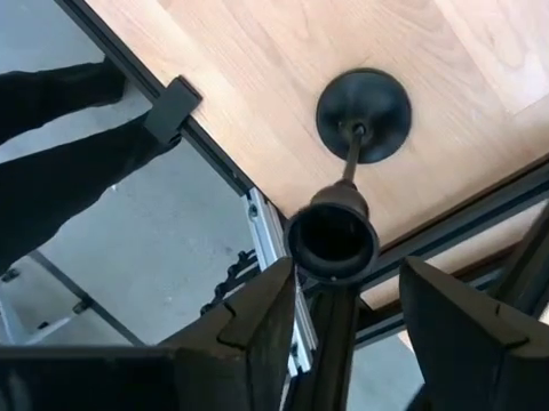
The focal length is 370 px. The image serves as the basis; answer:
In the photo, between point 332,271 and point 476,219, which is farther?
point 476,219

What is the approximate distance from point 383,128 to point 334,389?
18.0 centimetres

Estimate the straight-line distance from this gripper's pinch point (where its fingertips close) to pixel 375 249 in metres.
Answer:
0.024

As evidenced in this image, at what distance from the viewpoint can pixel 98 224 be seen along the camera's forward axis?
1648 millimetres

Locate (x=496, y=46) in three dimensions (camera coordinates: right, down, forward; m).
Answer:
(0.137, -0.098, 0.215)

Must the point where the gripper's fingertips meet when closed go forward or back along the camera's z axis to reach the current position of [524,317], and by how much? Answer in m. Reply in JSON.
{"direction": "back", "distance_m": 0.044}

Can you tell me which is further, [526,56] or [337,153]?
[337,153]

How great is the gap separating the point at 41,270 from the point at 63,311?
264mm

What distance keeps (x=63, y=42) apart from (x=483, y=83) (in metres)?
1.394

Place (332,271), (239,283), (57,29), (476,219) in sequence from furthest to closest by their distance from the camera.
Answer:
(57,29) → (239,283) → (476,219) → (332,271)

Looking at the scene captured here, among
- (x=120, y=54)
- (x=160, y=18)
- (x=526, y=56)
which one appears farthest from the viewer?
(x=120, y=54)

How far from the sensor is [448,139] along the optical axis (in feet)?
0.819

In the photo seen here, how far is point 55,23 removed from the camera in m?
1.241

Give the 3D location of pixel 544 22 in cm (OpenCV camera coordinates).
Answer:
(15.8, -10.8, 20.1)

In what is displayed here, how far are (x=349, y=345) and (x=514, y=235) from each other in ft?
0.484

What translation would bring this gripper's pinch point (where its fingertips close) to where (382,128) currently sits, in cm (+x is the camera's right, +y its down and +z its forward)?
(5.4, -7.3, 14.4)

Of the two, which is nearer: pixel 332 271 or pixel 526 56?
pixel 332 271

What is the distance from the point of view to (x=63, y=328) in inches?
83.00

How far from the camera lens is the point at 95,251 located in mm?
1743

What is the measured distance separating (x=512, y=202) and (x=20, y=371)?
0.275 m

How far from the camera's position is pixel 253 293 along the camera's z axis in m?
0.080

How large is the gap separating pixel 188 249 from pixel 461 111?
1416 millimetres

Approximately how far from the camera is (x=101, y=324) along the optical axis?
6.522ft

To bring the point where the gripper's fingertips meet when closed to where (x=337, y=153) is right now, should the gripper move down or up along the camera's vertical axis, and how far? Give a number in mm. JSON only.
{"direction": "up", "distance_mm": 58}

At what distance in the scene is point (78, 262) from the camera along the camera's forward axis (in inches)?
71.50

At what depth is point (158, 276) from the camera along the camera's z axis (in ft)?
5.553

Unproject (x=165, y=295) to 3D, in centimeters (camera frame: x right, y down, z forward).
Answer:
(-49.4, 41.2, 174.1)
